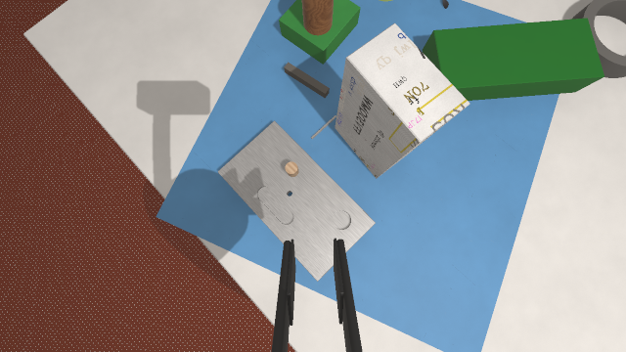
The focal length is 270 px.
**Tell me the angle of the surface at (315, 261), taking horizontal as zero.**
0°

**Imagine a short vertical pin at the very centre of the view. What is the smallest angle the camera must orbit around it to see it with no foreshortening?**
80°

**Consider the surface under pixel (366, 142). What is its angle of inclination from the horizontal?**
90°

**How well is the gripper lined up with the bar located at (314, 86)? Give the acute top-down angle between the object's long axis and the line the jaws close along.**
37°

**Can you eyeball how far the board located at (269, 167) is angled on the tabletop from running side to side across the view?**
46°

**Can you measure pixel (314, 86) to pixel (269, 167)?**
11.3 centimetres

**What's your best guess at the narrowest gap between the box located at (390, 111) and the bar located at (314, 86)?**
3.8 centimetres

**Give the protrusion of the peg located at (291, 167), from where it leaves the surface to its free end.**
1.8 centimetres

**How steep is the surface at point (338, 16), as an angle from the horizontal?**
0°

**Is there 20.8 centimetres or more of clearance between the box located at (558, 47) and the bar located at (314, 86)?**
no

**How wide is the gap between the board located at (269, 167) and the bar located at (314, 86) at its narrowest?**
6.3 centimetres

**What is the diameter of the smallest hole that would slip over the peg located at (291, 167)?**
1.4 centimetres

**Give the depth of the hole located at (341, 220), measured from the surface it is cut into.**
0.4 centimetres

